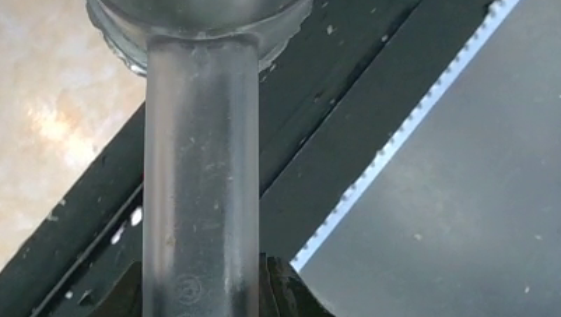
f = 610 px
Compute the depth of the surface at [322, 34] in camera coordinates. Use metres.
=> I'd say 0.404 metres.
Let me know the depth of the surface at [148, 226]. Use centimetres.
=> Approximately 12.1 centimetres.
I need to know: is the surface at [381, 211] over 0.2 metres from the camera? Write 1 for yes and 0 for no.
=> 1
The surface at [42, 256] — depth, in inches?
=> I'd say 13.6 inches.
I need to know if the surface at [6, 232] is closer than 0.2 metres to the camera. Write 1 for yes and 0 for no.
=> 0
